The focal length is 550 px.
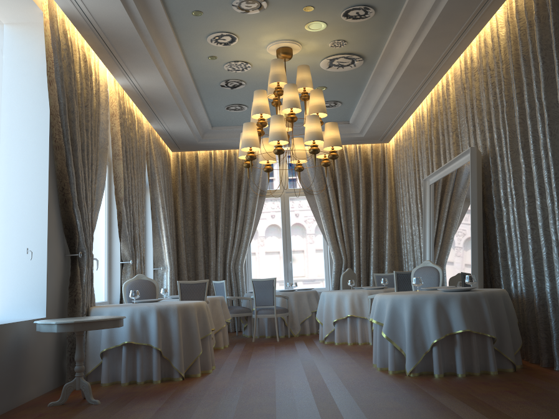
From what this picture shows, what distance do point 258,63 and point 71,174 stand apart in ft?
11.3

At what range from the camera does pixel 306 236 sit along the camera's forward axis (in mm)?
19235

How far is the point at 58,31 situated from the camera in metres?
6.10

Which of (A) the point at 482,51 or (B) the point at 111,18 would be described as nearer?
(B) the point at 111,18

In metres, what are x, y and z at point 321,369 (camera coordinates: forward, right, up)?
(6.44, 0.49, -1.85)

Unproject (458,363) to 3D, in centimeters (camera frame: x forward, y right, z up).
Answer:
(561, 181, -155)

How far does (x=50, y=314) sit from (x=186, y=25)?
3858 mm

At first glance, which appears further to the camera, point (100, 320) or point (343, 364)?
point (343, 364)

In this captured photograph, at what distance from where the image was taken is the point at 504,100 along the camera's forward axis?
260 inches

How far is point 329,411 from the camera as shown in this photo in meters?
4.38

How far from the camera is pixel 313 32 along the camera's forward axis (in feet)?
24.2

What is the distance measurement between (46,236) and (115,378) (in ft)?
5.69

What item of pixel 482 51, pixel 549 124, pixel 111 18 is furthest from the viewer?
pixel 482 51

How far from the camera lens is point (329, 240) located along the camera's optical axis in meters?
12.2

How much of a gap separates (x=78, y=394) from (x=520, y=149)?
17.7 feet

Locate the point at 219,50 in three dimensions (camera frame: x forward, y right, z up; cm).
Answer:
(782, -86, 226)

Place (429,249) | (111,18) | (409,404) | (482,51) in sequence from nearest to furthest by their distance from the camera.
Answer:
(409,404) → (111,18) → (482,51) → (429,249)

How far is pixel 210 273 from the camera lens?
1213 centimetres

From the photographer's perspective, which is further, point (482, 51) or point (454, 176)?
point (454, 176)

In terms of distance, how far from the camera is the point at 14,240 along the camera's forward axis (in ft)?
19.4

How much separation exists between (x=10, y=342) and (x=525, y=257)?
5433 mm

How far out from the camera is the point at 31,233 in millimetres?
5911

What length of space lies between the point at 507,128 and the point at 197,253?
7459 mm
